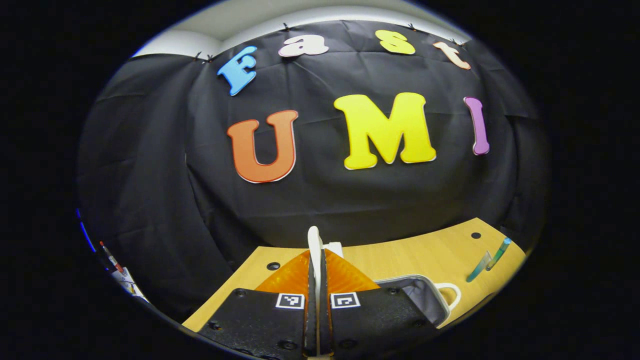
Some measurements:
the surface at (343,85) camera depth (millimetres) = 462
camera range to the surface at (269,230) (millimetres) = 594
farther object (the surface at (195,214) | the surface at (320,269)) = surface at (195,214)
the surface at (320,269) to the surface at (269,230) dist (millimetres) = 559
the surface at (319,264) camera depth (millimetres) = 103
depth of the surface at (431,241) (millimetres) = 461
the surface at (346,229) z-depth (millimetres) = 556
